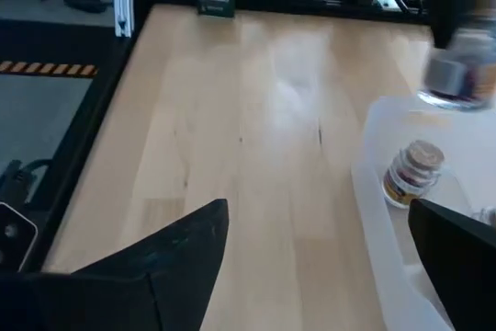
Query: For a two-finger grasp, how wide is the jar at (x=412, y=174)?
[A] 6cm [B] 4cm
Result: [B] 4cm
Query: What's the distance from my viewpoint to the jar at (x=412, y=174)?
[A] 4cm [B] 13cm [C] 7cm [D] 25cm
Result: [D] 25cm
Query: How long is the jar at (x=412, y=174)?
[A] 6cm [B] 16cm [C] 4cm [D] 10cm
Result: [A] 6cm
